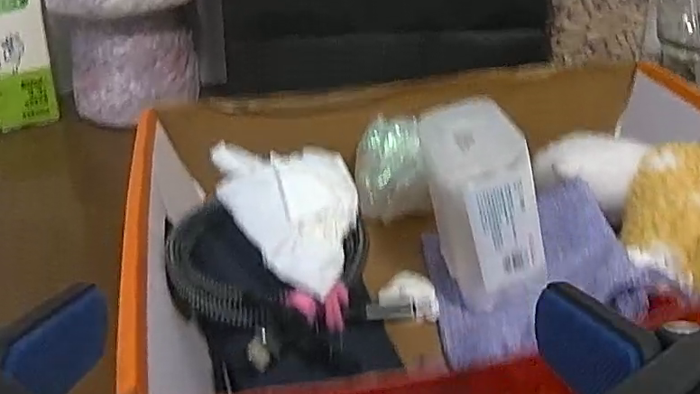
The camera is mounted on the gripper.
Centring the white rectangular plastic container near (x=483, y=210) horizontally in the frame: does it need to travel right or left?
left
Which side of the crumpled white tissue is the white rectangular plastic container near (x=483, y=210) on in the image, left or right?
right
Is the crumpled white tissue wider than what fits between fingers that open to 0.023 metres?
yes
